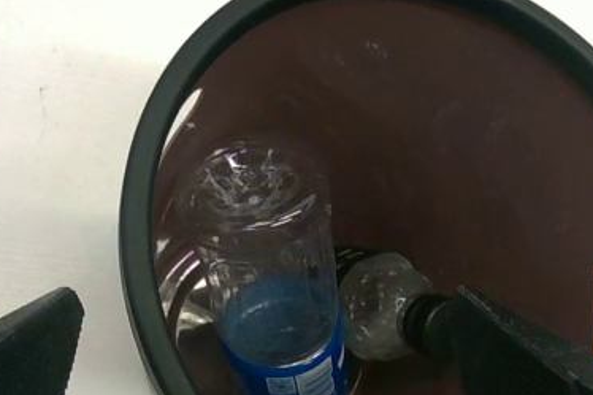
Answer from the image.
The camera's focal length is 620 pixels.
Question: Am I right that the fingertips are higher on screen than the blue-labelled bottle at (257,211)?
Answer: no

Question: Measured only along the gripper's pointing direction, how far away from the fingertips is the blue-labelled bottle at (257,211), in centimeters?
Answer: 9.4

